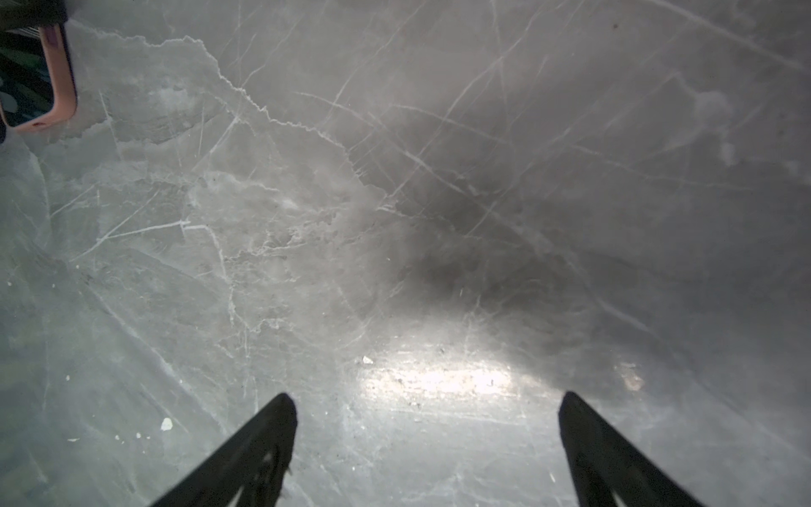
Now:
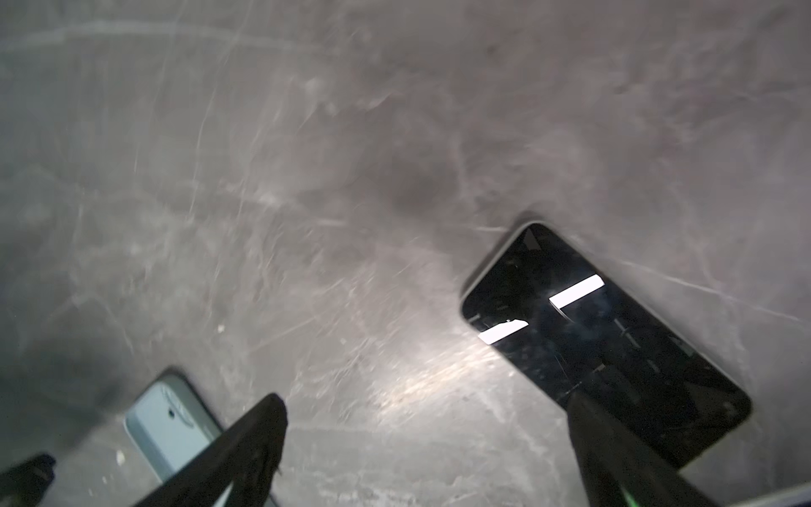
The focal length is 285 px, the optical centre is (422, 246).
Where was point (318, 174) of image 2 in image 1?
[638, 239]
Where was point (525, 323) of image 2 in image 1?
out of view
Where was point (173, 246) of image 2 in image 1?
[341, 228]
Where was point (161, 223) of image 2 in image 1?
[336, 192]
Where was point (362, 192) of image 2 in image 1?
[707, 301]
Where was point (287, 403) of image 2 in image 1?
[417, 501]
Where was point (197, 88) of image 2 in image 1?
[482, 29]
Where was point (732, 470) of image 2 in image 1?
out of view
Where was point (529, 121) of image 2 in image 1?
out of view
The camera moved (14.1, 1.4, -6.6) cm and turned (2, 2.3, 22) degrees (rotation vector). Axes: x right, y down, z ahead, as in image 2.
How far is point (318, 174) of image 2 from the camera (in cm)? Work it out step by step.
In image 1: (638, 239)
Lens distortion: small
Corrected for the turn = (638, 239) rotated by (-2, -2.3, -22) degrees = (604, 173)
Parallax in x = 604 − 318 = 286 px
Pixels from centre = 604 − 422 = 182 px
Depth = (focal length × move right − pixels from centre × move ahead) ÷ parallax = (285 × 14.1 − 182 × (-6.6)) ÷ 286 = (4018.5 − (-1201.2)) ÷ 286 = 5219.7 ÷ 286 = 18.3 cm
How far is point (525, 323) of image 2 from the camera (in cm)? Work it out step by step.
In image 1: out of view, so can't triangulate
Depth ≈ 16.4 cm
